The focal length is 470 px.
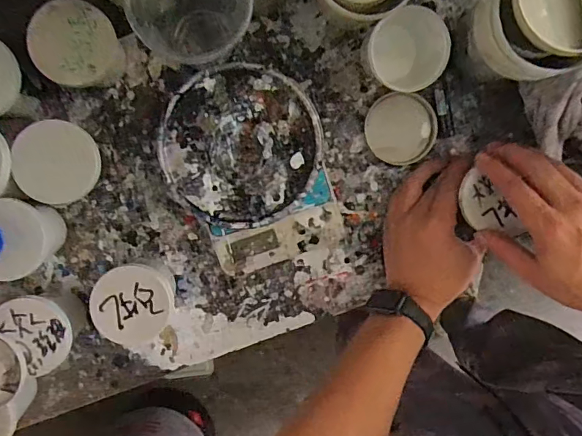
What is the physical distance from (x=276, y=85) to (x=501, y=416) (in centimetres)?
39.5

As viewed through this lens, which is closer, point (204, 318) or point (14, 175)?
point (14, 175)

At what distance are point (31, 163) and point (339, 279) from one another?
31.8cm

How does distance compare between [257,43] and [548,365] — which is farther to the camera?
[548,365]

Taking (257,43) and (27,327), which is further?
(257,43)

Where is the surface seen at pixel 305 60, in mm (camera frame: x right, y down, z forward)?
(15, -159, 472)

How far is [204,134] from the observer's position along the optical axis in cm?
44.4

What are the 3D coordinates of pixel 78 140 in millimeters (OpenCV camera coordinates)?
(-188, -69, 410)

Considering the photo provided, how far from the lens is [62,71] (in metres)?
0.400

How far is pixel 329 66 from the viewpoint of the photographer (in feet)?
1.558

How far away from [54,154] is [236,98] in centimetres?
17.1

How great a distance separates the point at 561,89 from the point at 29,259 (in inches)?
19.80

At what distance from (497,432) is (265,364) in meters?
0.869

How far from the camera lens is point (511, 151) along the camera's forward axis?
40.2 cm

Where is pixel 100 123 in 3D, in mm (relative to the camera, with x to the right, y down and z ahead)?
(-195, -97, 474)

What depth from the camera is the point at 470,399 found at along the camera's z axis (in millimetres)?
500

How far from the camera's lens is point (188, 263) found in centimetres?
49.2

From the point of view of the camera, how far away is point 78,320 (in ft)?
1.590

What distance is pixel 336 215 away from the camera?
477mm

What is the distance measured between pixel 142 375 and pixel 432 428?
0.308 meters

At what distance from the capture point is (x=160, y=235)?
0.487 meters

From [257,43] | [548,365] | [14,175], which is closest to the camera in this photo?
[14,175]

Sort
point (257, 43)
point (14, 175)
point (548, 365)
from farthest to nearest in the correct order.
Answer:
point (548, 365)
point (257, 43)
point (14, 175)
